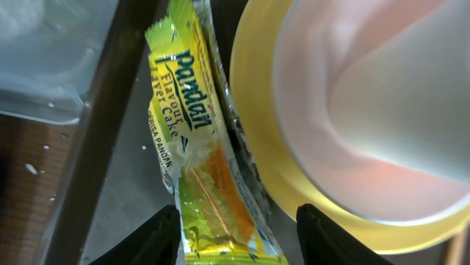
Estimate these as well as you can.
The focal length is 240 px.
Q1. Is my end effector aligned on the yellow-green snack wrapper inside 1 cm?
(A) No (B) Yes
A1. A

